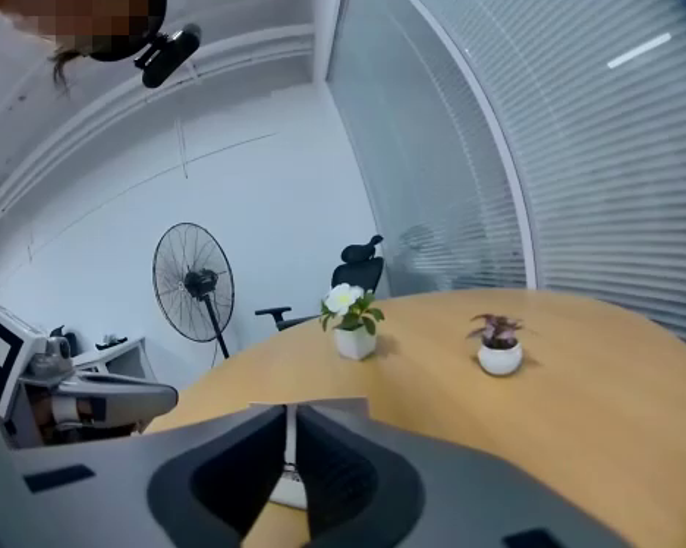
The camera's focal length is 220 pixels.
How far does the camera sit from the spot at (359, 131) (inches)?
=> 55.8 in.
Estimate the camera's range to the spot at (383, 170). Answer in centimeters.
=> 132.2 cm.
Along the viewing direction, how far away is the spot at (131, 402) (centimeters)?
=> 10.3 cm.
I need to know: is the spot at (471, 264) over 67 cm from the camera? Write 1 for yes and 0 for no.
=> 1
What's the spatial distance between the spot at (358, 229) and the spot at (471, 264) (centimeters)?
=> 102.3 cm.
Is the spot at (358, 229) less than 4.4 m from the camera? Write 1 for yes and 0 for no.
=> 1
